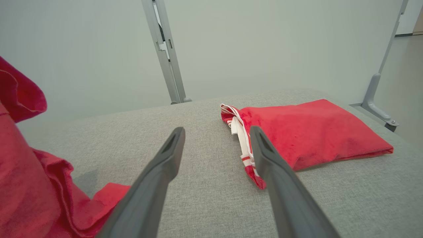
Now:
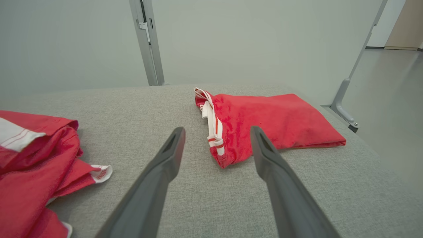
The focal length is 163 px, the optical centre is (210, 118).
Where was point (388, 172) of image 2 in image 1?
out of view
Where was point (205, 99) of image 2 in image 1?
[232, 114]
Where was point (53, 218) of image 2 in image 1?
out of view
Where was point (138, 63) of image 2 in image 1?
[160, 82]
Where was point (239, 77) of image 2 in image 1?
[259, 84]
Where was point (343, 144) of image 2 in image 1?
[391, 152]
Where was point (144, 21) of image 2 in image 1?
[163, 42]
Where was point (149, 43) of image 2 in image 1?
[169, 61]
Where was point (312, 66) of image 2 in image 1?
[337, 65]
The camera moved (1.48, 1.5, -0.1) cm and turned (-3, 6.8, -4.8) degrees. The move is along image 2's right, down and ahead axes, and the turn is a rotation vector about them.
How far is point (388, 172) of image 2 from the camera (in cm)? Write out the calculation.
In image 1: out of view, so can't triangulate
Depth by eye ≈ 21.0 cm
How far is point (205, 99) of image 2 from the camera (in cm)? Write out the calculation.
In image 1: (232, 114)
Lens distortion: small
Corrected for the turn = (232, 114) rotated by (3, -6.8, 4.8) degrees = (213, 107)
Disparity in x = 213 - 205 = 8 px, too small to triangulate
Depth by eye ≈ 31.3 cm
